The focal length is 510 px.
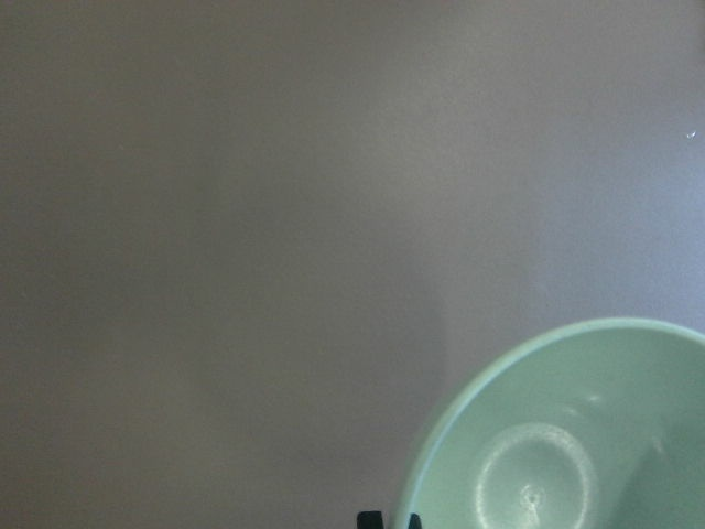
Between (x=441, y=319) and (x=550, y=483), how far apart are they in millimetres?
116

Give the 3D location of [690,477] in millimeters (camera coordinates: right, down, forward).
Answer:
(125, 78, 189)

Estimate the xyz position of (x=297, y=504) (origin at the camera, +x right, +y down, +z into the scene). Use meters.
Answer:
(-0.028, 0.121, 0.263)

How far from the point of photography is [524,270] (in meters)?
0.326

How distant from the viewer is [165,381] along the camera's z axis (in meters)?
0.255

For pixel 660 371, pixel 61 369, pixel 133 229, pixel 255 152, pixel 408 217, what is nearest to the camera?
pixel 660 371

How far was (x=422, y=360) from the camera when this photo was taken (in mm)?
296

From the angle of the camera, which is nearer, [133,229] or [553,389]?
[553,389]

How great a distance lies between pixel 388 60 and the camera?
32.3 cm

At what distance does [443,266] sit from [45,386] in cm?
21.8

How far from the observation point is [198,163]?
0.278m

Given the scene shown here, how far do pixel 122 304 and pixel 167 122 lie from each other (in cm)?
10.0

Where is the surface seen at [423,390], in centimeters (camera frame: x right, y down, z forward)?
(4.0, 7.0, 29.3)

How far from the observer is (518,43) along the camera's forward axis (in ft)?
1.169

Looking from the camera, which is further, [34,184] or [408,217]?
[408,217]

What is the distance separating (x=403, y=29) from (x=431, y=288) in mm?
169

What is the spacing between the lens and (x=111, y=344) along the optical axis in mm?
250

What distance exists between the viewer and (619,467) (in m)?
0.202

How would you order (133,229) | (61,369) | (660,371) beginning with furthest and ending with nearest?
(133,229)
(61,369)
(660,371)

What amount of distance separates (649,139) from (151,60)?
0.344 metres

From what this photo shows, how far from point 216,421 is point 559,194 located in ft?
0.845

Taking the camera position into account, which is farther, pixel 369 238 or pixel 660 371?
pixel 369 238

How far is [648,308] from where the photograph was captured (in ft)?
1.149
